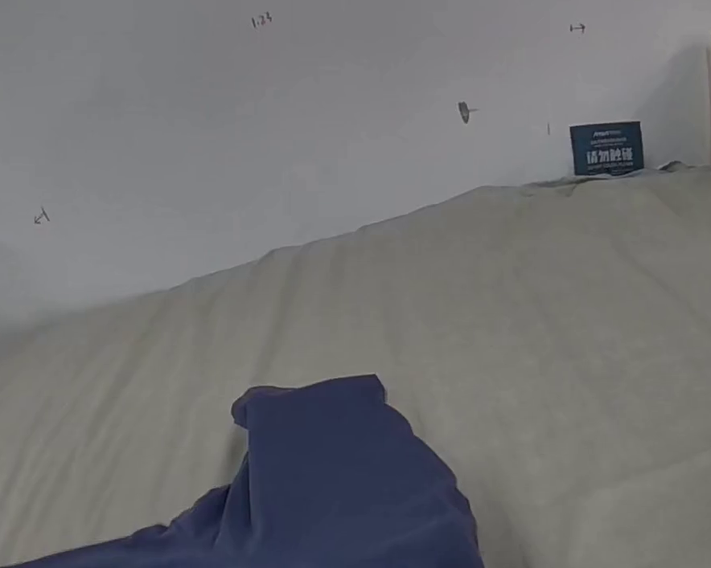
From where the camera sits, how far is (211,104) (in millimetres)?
892

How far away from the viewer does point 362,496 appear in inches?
10.38

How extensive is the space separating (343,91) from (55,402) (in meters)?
0.749

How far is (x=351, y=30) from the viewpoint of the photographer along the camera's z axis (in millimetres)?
840

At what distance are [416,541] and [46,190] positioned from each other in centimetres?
112.7

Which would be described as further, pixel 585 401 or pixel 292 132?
pixel 292 132

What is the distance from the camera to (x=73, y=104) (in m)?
0.875

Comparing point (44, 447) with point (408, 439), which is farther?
point (44, 447)

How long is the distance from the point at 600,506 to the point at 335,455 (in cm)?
18.0

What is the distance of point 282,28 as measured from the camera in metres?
0.837

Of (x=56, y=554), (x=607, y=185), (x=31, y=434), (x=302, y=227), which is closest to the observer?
(x=56, y=554)

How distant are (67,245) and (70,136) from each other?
0.263 meters

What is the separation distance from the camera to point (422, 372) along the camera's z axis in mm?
402

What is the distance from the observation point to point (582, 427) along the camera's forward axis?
28.8cm

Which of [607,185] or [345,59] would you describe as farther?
[345,59]

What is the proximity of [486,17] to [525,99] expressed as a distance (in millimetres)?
190

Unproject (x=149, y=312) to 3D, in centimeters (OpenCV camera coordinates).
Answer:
(-38.7, 3.7, 81.3)

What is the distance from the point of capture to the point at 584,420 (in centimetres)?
29.3

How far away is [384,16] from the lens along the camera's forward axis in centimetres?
82.8

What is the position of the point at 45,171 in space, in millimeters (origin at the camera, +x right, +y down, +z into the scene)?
(-725, -307, 928)

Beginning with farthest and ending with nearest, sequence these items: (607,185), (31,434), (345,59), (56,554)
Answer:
(345,59) → (607,185) → (31,434) → (56,554)

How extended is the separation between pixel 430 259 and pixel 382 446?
379mm

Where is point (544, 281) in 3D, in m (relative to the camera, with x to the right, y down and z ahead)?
(0.213, -0.009, 0.495)
